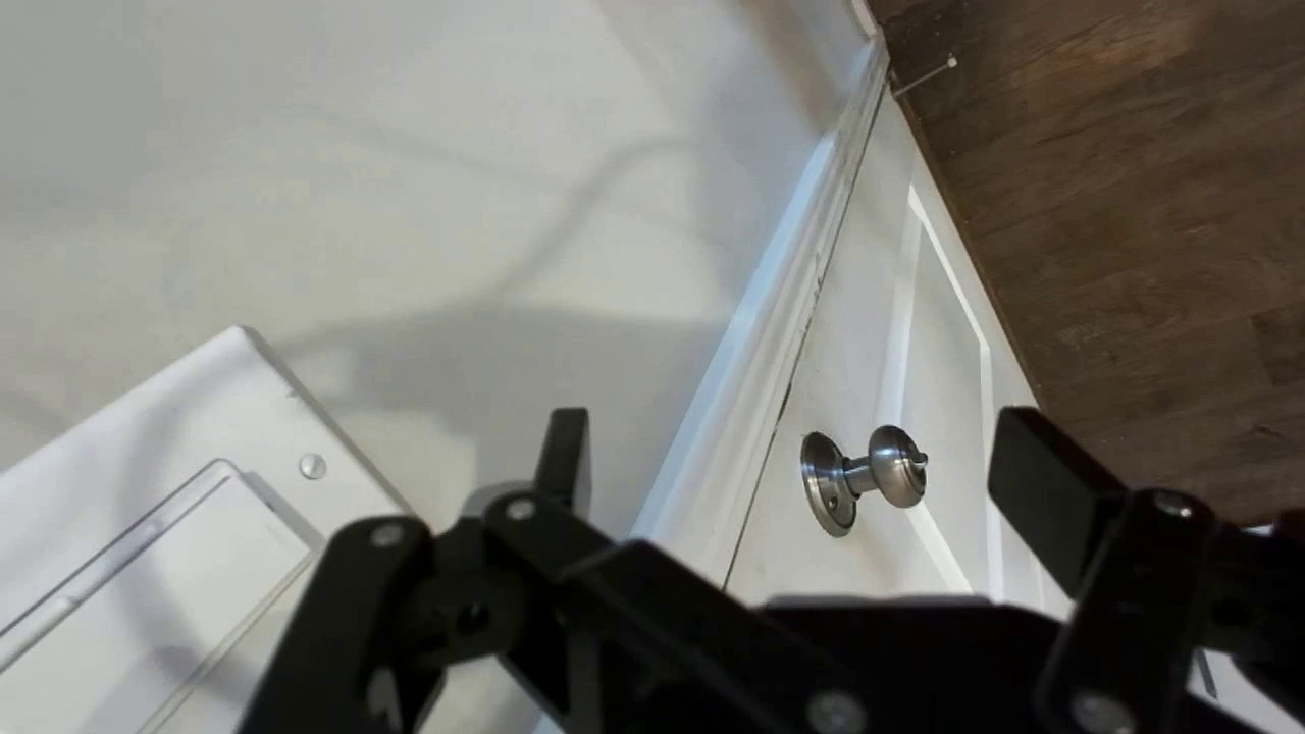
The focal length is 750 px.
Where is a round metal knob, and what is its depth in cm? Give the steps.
Pixel: (840, 477)
Edge pixels: (804, 486), (925, 474)
Size in pixels = sqrt((925 - 804)^2 + (486 - 474)^2) = 122 px
Real size: about 7.3 cm
Distance from the camera = focal length * real size / size in pixels = 750 * 7.3 / 122 = 44.9 cm
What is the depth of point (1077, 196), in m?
1.273
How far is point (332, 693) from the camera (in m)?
0.079
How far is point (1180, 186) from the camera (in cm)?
121.6
